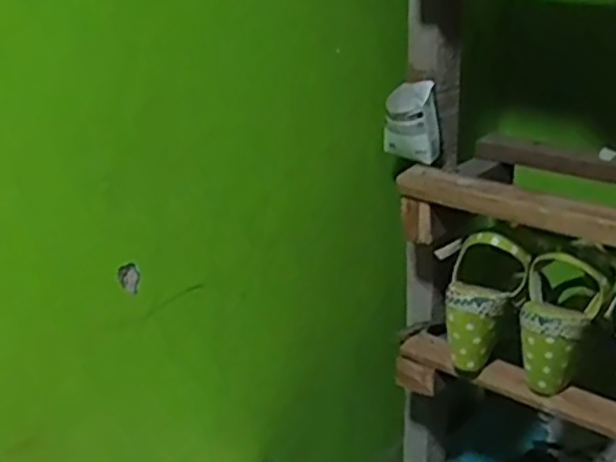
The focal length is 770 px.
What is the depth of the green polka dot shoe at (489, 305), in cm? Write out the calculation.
Opposite edges: (514, 242), (454, 367)
Physical span across the line of sight ≈ 14.3 cm
Span in the image = √((514 - 454)² + (367 - 242)²) = 139 px
Distance = focal length × physical span / span in the image = 770 × 14.3 / 139 = 79.2 cm
